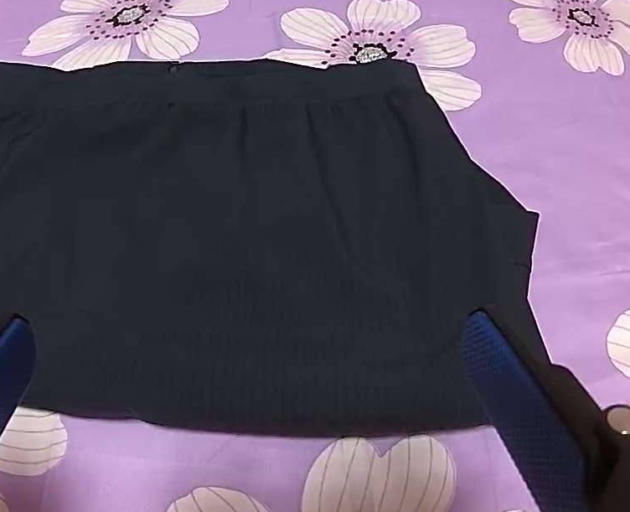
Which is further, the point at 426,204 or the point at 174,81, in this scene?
the point at 174,81

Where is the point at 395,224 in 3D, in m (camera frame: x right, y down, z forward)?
(0.054, -0.020, 0.348)

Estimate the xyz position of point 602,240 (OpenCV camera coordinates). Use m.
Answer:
(0.240, -0.003, 0.382)

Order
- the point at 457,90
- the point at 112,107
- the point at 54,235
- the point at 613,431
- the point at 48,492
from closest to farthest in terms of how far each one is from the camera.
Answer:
the point at 613,431
the point at 48,492
the point at 54,235
the point at 112,107
the point at 457,90

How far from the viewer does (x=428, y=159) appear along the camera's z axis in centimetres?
37.9

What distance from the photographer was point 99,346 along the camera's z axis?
0.306 m

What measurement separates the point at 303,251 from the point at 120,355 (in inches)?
5.33

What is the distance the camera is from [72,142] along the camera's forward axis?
0.382 meters

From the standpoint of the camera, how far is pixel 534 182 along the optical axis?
41.5 centimetres

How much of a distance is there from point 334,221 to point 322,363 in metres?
0.097

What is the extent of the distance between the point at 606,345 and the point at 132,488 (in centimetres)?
32.9

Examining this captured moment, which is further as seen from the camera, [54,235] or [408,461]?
[54,235]

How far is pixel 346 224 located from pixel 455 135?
138 millimetres

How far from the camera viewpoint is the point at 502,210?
1.237 ft

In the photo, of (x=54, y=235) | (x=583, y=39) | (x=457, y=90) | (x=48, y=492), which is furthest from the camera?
(x=583, y=39)

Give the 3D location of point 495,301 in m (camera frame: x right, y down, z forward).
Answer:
(0.114, 0.031, 0.314)

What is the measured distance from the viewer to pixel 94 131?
39.0cm

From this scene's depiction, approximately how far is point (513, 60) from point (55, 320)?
19.98 inches

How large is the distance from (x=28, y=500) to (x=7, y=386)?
0.761 ft

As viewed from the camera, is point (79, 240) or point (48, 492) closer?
point (48, 492)

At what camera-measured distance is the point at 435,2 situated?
1.878ft

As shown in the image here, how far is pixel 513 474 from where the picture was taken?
0.940 ft

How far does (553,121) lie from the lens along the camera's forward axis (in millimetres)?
457
